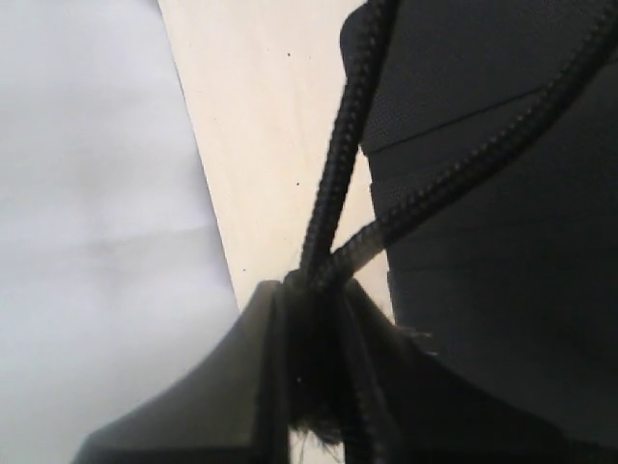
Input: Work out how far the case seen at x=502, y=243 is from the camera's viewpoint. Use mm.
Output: Estimated at 161 millimeters.
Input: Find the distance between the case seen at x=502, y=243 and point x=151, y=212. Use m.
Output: They're about 0.334 meters apart.
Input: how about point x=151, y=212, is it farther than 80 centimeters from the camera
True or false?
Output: false
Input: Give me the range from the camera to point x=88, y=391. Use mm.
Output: 360 millimeters, roughly.
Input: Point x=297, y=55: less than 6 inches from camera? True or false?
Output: false
